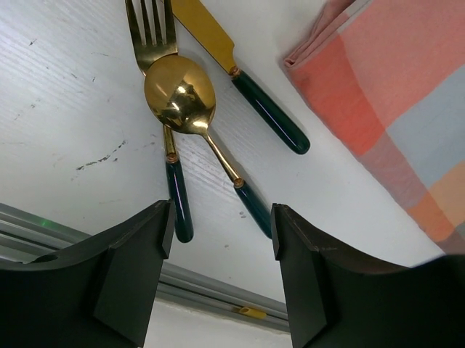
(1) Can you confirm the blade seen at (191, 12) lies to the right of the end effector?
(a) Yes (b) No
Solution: b
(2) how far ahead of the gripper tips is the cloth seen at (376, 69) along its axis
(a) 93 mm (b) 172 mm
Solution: a
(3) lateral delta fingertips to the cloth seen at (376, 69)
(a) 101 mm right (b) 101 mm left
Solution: a
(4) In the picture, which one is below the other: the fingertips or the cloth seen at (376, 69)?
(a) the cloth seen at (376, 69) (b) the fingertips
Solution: b
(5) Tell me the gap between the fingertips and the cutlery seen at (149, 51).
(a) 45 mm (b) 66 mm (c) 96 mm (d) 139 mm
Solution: c
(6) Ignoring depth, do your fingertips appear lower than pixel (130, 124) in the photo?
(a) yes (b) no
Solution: a
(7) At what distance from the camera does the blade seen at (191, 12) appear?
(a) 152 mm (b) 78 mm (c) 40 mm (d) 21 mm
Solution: a
